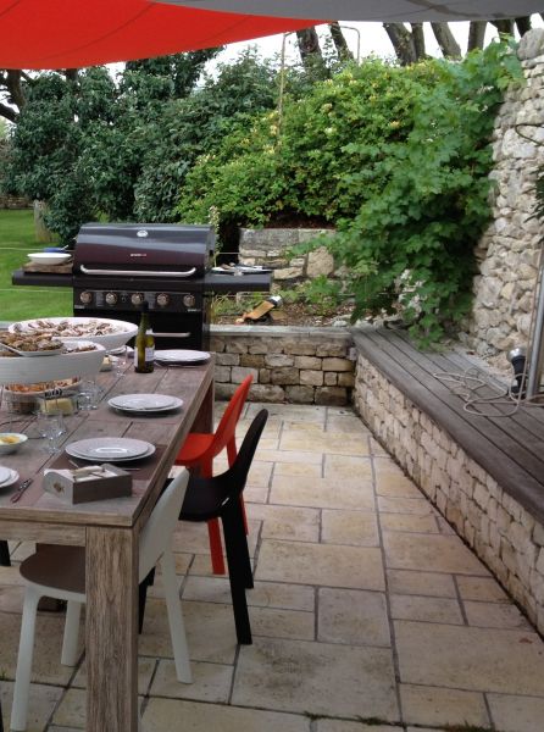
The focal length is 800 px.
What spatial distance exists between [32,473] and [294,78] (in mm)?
7689

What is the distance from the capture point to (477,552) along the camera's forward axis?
12.0 ft

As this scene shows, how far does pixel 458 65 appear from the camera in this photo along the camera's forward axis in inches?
211

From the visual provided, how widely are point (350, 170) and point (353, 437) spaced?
2.80 m

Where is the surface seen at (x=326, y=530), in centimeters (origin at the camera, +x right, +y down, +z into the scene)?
(26, 79, 387)

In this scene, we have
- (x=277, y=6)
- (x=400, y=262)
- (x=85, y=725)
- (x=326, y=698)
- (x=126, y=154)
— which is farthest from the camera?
(x=126, y=154)

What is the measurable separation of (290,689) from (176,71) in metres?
9.74

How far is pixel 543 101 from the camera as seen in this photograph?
4.54 metres

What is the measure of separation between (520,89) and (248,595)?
3459 mm

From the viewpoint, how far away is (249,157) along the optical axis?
7.42 meters

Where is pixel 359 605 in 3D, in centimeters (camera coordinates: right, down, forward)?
(34, 94, 315)

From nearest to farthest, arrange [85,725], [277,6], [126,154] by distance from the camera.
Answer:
[85,725] → [277,6] → [126,154]

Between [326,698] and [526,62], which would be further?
[526,62]

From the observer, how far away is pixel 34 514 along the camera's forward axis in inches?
77.7

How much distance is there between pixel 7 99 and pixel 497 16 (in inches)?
488

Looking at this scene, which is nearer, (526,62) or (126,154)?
(526,62)

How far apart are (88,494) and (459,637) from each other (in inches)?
63.6

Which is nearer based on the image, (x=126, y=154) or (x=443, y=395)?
(x=443, y=395)

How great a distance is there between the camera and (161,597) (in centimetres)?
315

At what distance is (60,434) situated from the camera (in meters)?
2.54

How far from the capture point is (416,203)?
5363 millimetres

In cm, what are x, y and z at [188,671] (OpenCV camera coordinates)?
(-27, 99, 260)

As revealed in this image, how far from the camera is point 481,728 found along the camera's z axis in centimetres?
241
